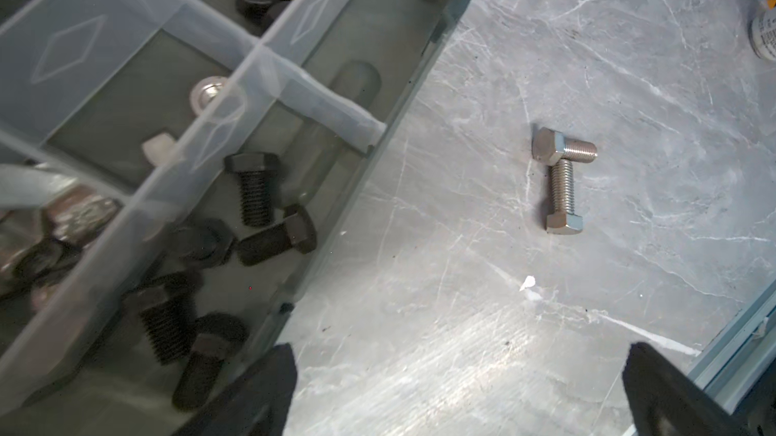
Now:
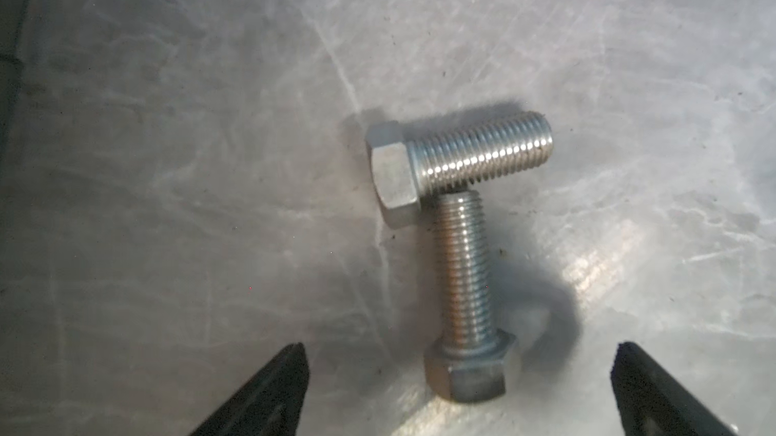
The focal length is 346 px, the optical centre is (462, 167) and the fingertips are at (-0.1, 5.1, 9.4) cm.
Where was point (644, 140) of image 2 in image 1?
[618, 170]
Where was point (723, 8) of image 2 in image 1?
[644, 134]
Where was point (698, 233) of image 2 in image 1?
[633, 212]
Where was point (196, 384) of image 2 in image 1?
[450, 208]
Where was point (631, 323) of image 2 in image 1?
[608, 239]
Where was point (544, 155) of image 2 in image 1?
[592, 159]
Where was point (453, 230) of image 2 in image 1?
[564, 174]
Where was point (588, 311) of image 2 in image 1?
[594, 229]
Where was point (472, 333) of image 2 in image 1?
[569, 210]
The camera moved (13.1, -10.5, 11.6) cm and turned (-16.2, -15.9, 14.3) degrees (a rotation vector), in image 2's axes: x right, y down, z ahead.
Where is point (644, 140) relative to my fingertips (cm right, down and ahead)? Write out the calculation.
In image 1: (618, 170)
Lens distortion: small
With the camera's turn undone = (618, 170) rotated by (16.2, 15.9, -14.3) degrees = (749, -4)
Shift in y = -4 - 140 = -144 px
Pixels from centre = -4 - 167 = -171 px
Depth = (focal length · move down - pixels from centre · move ahead) / shift = (346 · (-10.5) - (-171) · 11.6) / (-144) = (-3633 - (-1983.6)) / (-144) = -1649.4 / (-144) = 11.5 cm
Right of the camera = (x - centre x) · depth / focal length = (644 - 462) · 11.5 / 346 = 6.0 cm
Down from the camera = (y - centre y) · depth / focal length = (140 - 167) · 11.5 / 346 = -0.9 cm
Offset = (right, down, depth) - fingertips = (6.0, -0.9, 11.5) - (-0.1, 5.1, 9.4) = (6.1, -6.0, 2.1) cm
Between the fingers? no
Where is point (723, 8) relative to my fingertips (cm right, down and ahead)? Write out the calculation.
In image 1: (644, 134)
Lens distortion: small, but non-square pixels can throw off triangulation
Depth ≈ 11.4 cm
Right of the camera ≈ 8.7 cm
Down from the camera ≈ -4.9 cm
Offset = (right, down, depth) - fingertips = (8.7, -4.9, 11.4) - (-0.1, 5.1, 9.4) = (8.8, -10.0, 2.0) cm
Between the fingers? no
